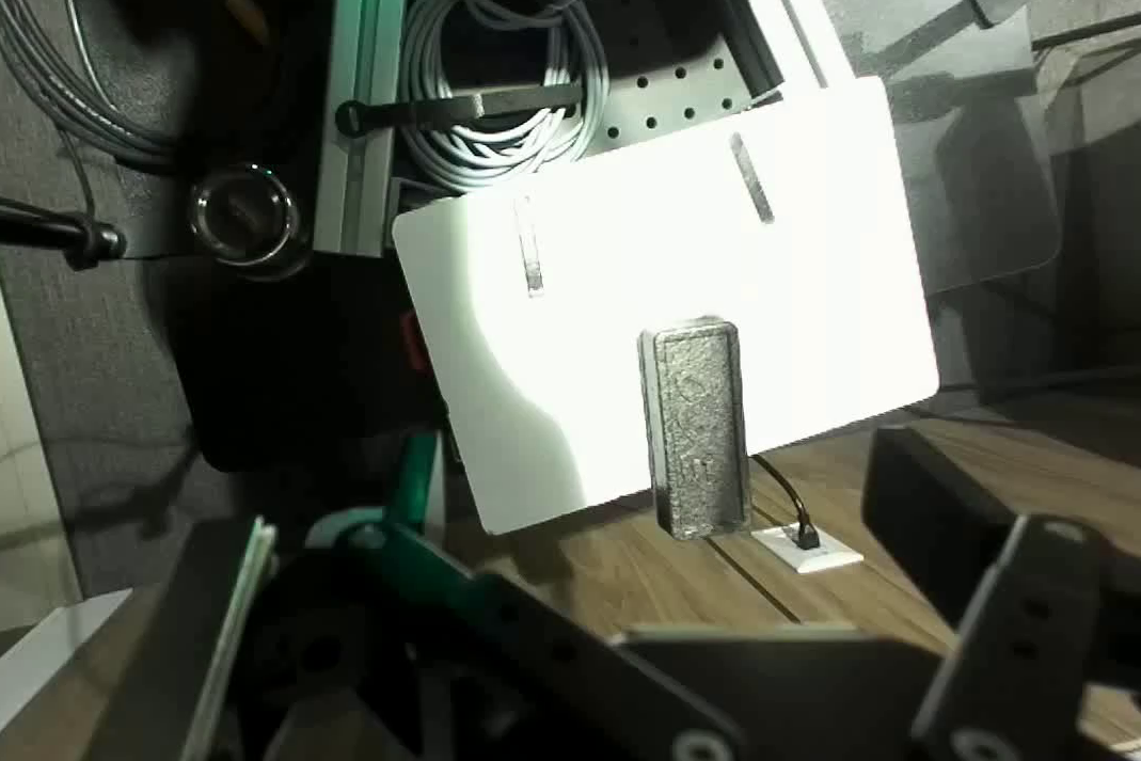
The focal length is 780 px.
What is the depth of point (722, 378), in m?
0.46
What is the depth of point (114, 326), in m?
1.32
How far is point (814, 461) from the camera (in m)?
1.43
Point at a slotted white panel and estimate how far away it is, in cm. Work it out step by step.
Pixel: (839, 326)
Edge pixels: (436, 378), (911, 234)
Apparent size = √((911 − 436)² + (378 − 234)²) = 496 px
Actual size ≈ 29.7 cm
Depth = focal length × actual size ÷ apparent size = 780 × 29.7 ÷ 496 = 46.7 cm
